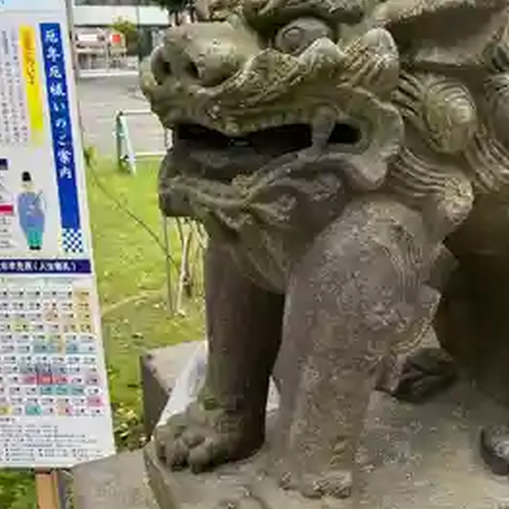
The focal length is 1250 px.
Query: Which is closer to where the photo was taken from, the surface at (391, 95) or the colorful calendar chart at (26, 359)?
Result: surface at (391, 95)
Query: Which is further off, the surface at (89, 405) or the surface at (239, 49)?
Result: surface at (89, 405)
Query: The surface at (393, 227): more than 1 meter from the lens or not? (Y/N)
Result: Y.
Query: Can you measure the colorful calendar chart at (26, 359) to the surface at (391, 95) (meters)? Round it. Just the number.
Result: 0.9
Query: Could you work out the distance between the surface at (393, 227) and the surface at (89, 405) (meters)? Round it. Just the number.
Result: 0.8
